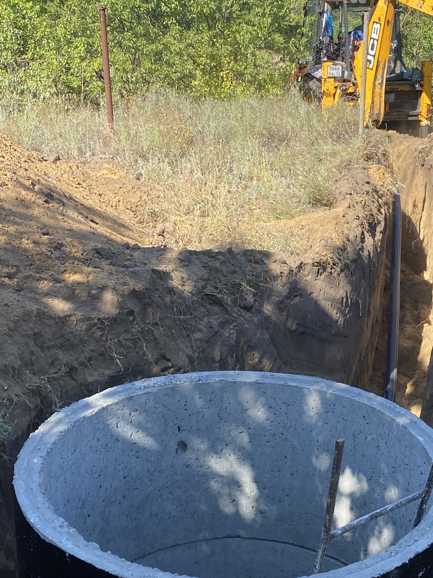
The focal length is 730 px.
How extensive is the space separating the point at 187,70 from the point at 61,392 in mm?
12857

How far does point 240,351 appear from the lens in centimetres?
565

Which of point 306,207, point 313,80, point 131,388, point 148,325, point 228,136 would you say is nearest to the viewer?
point 131,388

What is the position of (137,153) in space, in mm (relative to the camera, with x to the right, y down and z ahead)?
(-995, -1735, 9674)

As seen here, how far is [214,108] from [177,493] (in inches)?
379

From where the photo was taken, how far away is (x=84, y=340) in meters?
4.60

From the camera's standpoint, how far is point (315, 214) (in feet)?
25.1

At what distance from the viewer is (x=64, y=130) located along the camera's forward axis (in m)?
10.2

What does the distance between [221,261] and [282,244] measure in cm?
109

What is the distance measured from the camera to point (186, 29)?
16.0 metres

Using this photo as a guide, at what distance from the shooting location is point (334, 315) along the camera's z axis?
651 centimetres

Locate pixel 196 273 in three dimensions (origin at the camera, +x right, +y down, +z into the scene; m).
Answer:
(-0.15, -0.12, 5.72)

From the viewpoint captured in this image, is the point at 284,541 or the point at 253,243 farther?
the point at 253,243

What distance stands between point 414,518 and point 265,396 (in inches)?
41.8

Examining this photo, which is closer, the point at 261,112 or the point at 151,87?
the point at 261,112

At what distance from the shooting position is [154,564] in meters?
4.38

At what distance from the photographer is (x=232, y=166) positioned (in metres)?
9.37

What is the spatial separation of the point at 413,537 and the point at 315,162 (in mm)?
7462

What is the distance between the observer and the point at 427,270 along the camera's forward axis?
31.9 ft

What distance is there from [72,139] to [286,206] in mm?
3431

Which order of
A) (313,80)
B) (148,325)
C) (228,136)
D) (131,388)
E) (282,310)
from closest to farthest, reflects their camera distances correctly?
(131,388) < (148,325) < (282,310) < (228,136) < (313,80)

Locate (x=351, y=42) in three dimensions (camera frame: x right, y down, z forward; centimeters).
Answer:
(250, -451, 1345)
